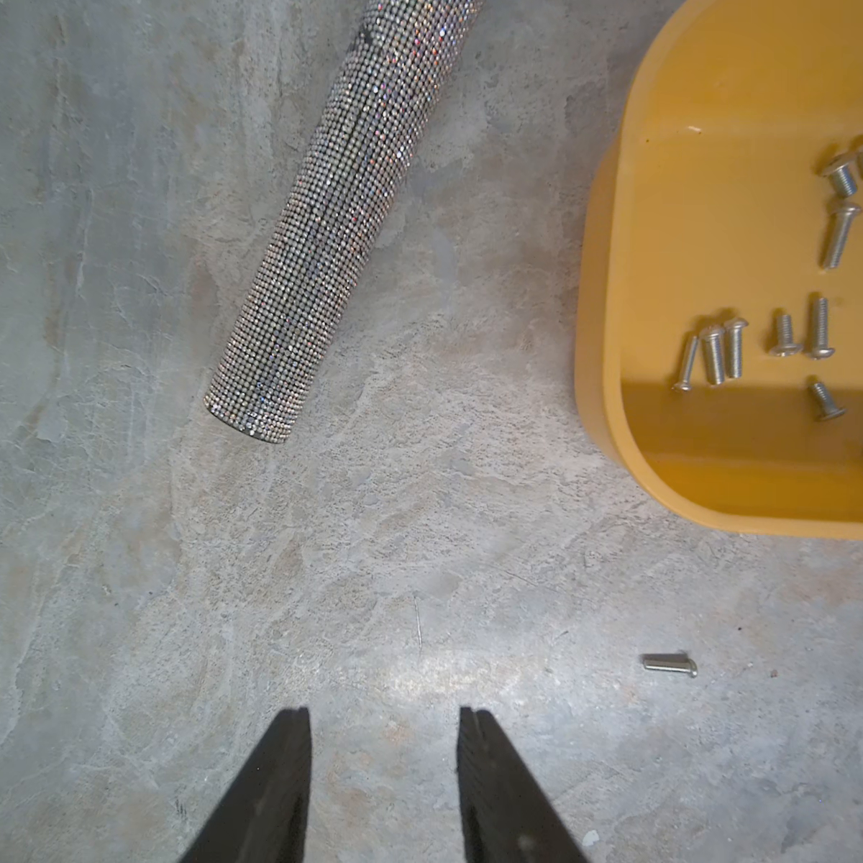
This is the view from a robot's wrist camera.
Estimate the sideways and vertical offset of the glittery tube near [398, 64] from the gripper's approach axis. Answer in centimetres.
You'd move 0.3 centimetres to the right and 12.5 centimetres up.

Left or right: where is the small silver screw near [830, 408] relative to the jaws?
Should be right.

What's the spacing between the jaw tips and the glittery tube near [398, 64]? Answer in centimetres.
Looks like 19.4 centimetres.

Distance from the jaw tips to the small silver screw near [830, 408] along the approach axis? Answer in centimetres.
Approx. 13.0 centimetres.

